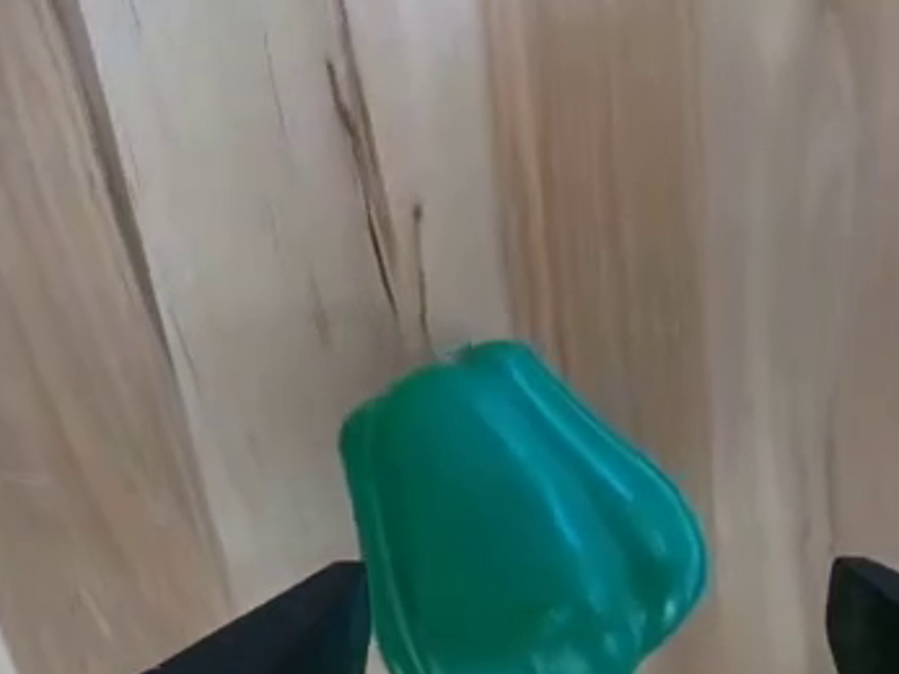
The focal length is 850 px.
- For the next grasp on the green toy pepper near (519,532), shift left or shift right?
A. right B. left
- B.
